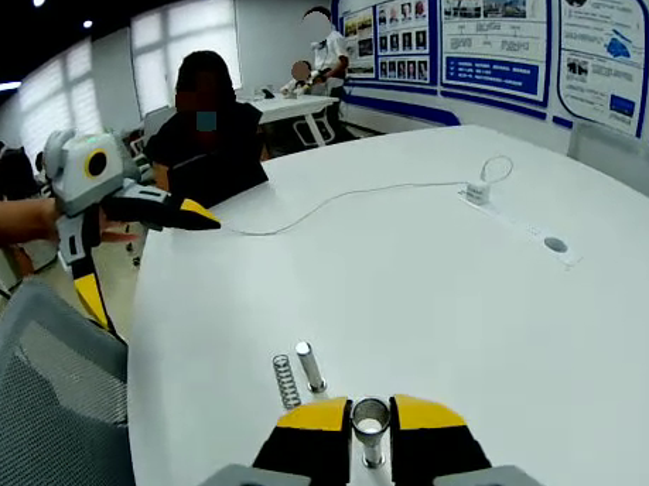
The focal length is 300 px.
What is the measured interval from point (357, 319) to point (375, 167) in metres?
0.457

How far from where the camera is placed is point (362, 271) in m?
0.363

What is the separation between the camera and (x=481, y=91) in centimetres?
205.6

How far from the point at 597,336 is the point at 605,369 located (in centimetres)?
4.5

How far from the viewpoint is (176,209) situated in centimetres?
27.6

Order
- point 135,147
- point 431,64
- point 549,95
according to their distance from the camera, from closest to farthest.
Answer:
point 549,95
point 431,64
point 135,147

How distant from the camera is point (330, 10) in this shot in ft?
12.305

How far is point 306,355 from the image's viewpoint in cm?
20.7

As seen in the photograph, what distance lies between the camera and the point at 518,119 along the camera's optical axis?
1.833 meters

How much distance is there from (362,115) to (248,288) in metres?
4.249

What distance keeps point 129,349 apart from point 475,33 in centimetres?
284.3

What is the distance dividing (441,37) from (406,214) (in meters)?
2.719

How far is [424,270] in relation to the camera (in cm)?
34.8

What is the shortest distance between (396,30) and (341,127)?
1432mm

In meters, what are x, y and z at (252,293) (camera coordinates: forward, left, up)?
(0.359, 0.091, -0.061)

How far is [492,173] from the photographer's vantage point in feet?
1.953

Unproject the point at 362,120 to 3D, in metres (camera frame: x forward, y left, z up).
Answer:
(4.160, -0.519, 1.833)

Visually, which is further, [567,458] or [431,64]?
[431,64]

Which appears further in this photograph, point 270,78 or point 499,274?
point 270,78

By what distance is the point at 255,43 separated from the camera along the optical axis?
3.671 m

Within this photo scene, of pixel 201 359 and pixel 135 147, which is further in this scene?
pixel 135 147

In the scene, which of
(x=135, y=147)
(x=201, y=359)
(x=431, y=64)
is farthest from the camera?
(x=135, y=147)

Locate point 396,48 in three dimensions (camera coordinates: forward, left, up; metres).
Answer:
(2.820, -0.727, 2.253)
